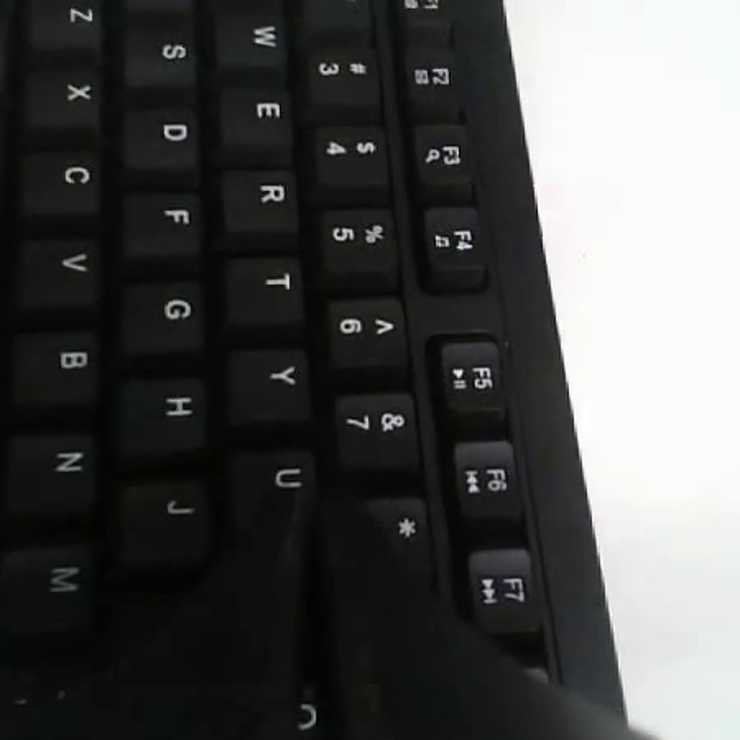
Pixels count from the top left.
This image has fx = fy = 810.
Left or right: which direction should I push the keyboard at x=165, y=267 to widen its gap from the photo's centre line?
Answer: left
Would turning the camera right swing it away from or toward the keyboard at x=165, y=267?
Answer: away from
